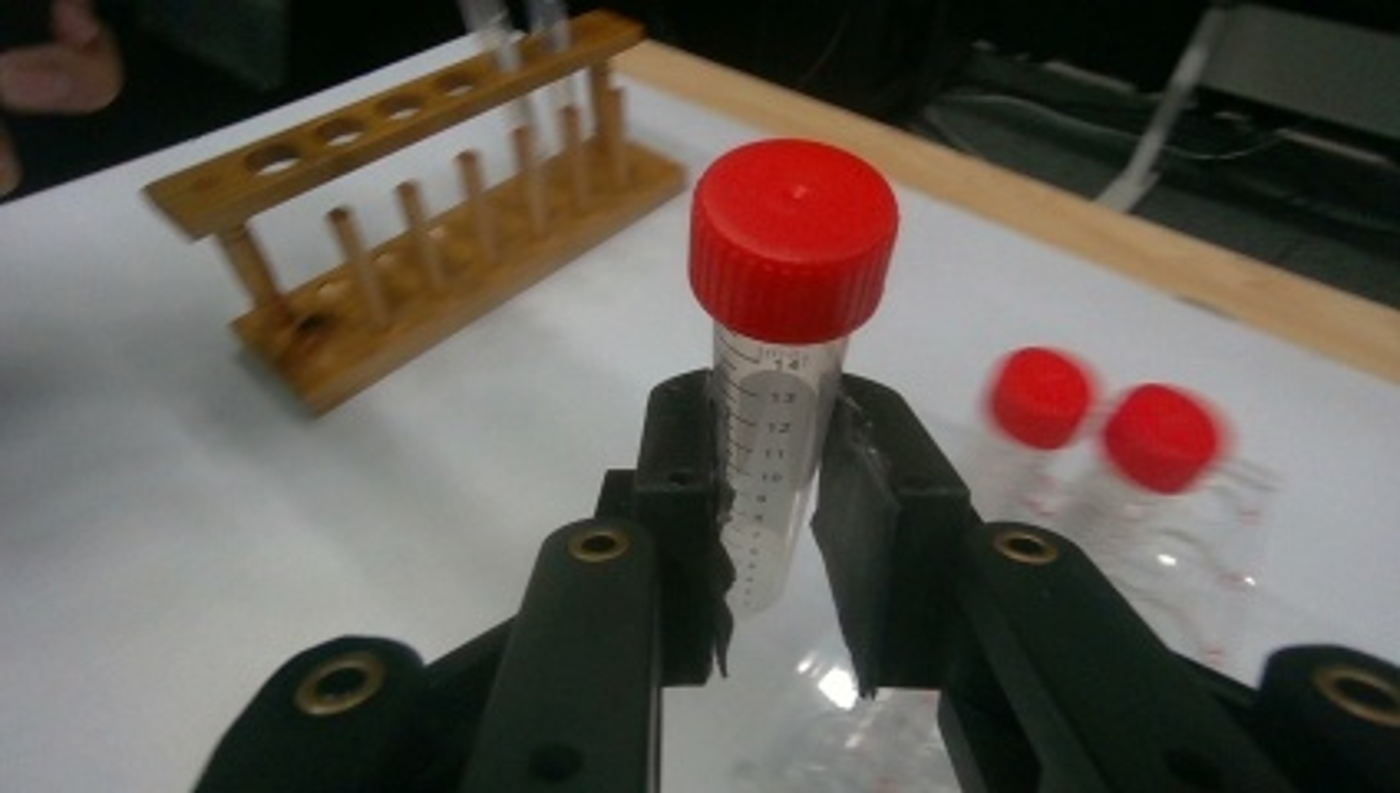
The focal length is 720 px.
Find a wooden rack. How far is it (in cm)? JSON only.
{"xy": [341, 328], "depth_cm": 31.8}
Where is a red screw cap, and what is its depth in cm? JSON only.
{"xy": [1163, 437], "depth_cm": 13.7}
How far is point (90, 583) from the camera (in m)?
0.250
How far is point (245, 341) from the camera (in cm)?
31.5
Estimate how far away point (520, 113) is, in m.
0.351
